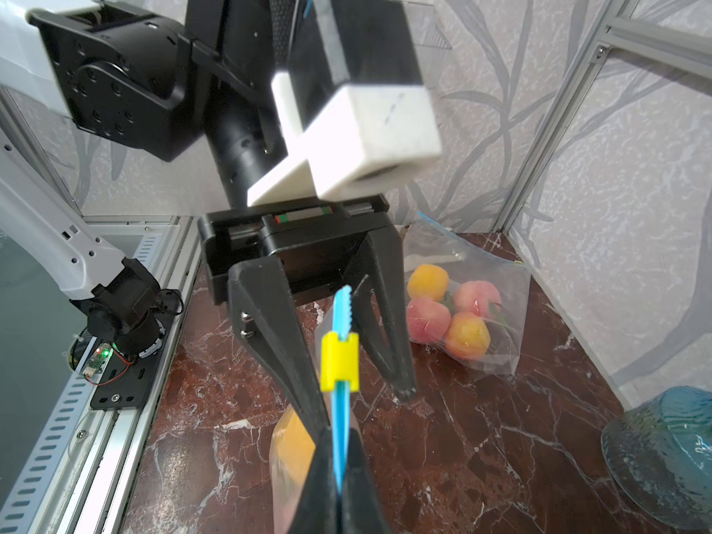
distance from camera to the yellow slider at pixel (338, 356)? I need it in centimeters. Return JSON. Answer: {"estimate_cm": 8.6}
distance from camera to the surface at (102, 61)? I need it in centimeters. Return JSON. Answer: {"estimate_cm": 15.4}
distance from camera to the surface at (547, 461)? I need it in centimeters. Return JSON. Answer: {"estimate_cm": 43.1}
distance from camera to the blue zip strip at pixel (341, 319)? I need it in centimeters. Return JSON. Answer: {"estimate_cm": 9.3}
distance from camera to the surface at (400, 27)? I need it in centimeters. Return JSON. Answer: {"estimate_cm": 7.7}
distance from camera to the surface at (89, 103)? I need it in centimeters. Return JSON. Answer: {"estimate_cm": 16.4}
